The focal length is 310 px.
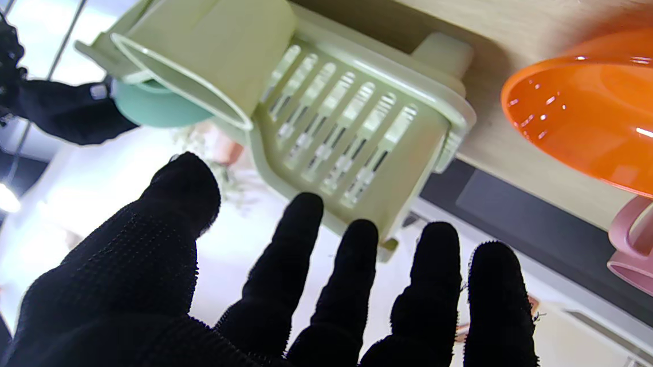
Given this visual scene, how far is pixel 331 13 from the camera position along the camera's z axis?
1.168 feet

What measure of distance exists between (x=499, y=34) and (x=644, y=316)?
0.547 meters

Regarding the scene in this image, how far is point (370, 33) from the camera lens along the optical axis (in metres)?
0.347

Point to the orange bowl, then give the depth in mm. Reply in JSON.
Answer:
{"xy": [599, 110], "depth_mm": 227}

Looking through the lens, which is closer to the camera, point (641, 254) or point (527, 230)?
point (641, 254)

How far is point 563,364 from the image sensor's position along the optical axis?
0.518 metres

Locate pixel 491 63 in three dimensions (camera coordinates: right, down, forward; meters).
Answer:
(0.141, -0.103, 0.280)

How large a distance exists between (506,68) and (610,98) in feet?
0.253

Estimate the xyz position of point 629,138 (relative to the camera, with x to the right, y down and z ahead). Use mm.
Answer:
(212, -31, 230)

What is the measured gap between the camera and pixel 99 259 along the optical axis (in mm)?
58

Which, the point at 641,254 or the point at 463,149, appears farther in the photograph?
the point at 463,149

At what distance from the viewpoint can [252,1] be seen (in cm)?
25.0

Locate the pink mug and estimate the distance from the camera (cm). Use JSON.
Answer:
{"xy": [648, 259], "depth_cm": 24.3}

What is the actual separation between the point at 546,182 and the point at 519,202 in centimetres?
15.8

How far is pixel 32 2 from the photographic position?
2.022 metres

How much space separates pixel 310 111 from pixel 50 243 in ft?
3.693

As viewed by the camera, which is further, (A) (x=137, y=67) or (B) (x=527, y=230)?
(B) (x=527, y=230)

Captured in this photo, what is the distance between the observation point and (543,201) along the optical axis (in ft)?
1.889

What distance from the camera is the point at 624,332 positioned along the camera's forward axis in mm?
501
